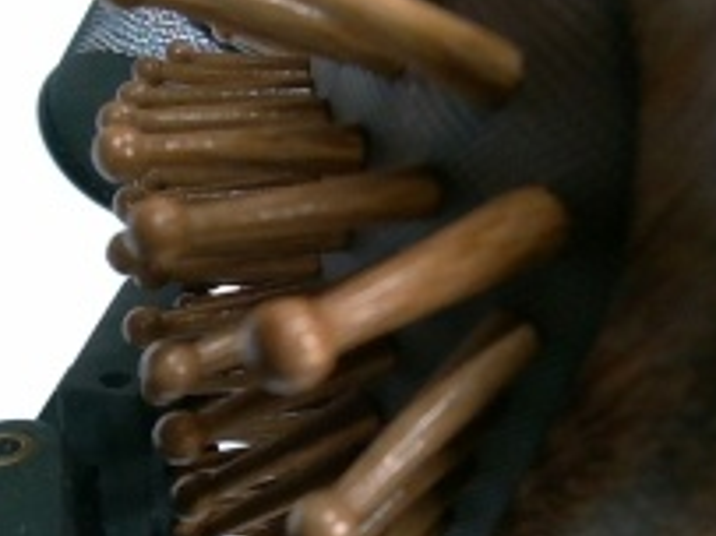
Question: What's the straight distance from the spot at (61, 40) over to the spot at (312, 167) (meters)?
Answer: 0.292 m

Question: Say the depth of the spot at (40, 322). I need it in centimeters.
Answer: 25.5 cm

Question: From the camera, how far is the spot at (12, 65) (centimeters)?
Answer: 30.2 cm

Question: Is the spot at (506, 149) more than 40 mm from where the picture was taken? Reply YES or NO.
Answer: YES

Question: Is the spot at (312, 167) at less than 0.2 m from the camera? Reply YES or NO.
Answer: YES

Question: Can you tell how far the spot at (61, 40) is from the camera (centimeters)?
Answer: 32.5 cm

